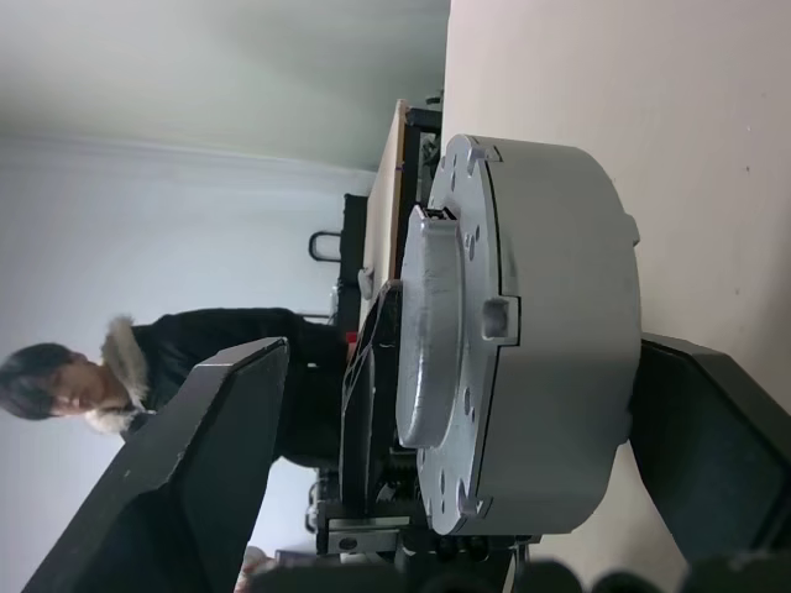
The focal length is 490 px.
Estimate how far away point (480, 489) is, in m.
0.09
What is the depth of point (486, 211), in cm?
8.0
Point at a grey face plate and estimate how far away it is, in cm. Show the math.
Pixel: (433, 321)
Edges: (512, 533), (527, 142)
Apparent span = √((527 − 512)² + (533 − 142)²) = 391 px
True span ≈ 7.7 cm
Distance from the camera = focal length × true span / apparent span = 490 × 7.7 / 391 = 9.6 cm
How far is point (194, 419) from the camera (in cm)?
6.5
